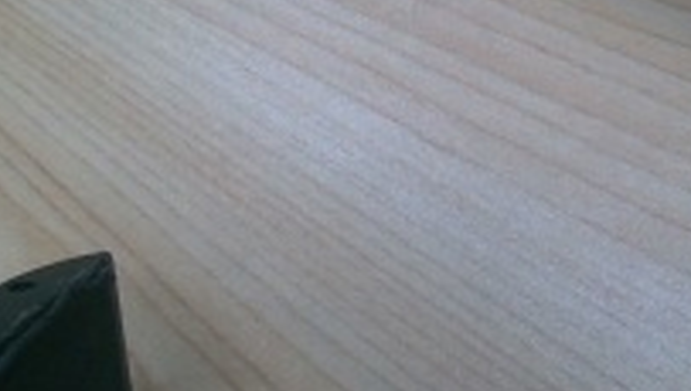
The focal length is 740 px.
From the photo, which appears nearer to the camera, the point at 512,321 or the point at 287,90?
the point at 512,321

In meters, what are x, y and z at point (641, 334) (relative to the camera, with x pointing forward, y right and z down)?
(0.100, 0.042, 0.020)

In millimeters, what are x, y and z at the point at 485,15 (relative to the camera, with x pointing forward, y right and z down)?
(128, 25, -31)

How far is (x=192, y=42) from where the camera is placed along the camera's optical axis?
13.1 centimetres

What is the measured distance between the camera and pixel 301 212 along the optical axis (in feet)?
0.374

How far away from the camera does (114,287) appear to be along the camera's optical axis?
0.083 meters

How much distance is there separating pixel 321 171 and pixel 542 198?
34mm

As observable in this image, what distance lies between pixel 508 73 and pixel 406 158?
24 millimetres

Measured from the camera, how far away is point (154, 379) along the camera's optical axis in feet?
0.342

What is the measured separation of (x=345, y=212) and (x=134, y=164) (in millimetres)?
35

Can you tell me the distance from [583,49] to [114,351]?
0.088m

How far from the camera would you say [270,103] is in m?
0.124

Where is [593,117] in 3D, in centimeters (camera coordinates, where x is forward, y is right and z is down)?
(11.7, 4.0, -1.3)

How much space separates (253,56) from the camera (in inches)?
5.07

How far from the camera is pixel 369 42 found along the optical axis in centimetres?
12.8

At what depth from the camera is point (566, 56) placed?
0.403 ft

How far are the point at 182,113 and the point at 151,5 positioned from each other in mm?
25

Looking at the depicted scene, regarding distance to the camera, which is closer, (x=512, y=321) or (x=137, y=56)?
(x=512, y=321)

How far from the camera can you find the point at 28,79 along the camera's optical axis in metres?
0.131
